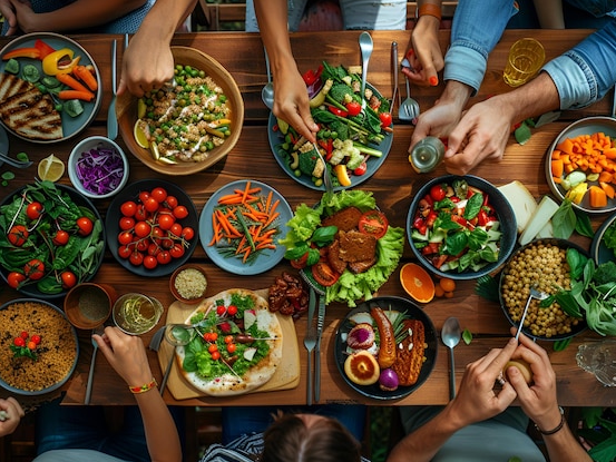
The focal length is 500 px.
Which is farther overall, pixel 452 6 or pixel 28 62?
pixel 452 6

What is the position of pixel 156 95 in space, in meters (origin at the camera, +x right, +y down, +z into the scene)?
(-0.63, -0.57, 2.11)

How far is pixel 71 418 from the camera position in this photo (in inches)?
100

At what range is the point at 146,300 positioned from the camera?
2166 millimetres

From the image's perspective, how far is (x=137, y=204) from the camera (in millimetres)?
2160

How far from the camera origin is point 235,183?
2.18 m

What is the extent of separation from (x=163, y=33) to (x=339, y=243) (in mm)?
1098

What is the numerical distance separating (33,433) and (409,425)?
2043 millimetres

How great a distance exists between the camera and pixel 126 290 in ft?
7.22

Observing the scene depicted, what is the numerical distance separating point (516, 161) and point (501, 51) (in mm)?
491

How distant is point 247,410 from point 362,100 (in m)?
1.59

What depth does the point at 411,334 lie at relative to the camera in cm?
216

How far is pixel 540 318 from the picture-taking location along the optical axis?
2.08 meters

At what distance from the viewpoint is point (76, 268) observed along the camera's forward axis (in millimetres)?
2101

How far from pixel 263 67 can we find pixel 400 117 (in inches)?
25.3

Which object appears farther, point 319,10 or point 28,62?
point 319,10

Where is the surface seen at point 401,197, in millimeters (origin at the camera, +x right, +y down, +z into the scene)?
(411, -147, 2212)

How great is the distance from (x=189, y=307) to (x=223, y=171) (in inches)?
24.0

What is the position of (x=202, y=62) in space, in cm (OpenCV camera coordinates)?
(-44, -70, 212)

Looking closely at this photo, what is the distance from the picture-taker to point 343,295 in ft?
6.85
